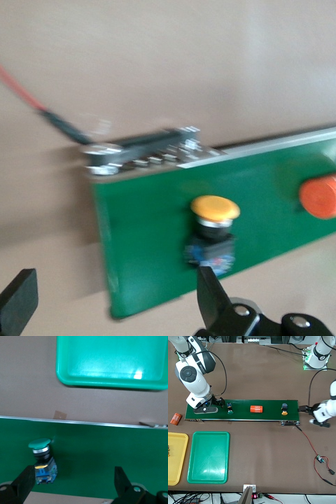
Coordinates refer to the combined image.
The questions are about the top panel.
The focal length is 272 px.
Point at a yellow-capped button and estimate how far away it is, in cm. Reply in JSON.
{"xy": [214, 227], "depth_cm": 26.7}
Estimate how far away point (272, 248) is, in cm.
33.4
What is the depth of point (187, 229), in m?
0.274
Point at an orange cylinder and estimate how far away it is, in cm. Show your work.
Position in the image: (329, 196)
Edges: (326, 176), (335, 217)
Span in the image = sqrt((335 - 326)^2 + (217 - 176)^2) = 42 px
True span ≈ 4.9 cm
Depth = focal length * true span / span in the image = 272 * 4.9 / 42 = 31.7 cm
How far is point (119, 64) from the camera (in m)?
0.267
